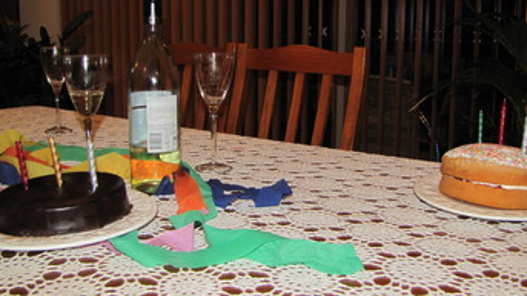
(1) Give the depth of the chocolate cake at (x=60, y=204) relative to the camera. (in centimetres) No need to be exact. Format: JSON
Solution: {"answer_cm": 101}
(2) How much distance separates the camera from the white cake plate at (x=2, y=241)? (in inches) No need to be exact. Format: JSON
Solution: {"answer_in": 39}
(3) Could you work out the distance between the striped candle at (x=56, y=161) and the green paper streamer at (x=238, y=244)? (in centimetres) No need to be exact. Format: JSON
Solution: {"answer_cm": 26}
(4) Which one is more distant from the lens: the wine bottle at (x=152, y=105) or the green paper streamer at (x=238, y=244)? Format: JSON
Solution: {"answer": "wine bottle"}
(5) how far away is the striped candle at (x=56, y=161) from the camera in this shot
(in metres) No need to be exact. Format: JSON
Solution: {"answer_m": 1.04}
